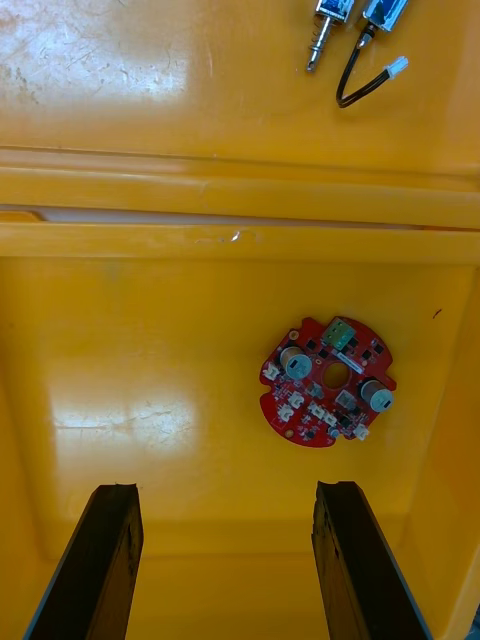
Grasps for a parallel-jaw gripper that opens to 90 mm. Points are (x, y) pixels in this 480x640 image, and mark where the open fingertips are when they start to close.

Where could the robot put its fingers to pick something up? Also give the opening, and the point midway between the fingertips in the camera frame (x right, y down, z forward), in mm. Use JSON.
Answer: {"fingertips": [[343, 64], [373, 112]], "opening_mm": 27, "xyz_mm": [62, -107, 189]}

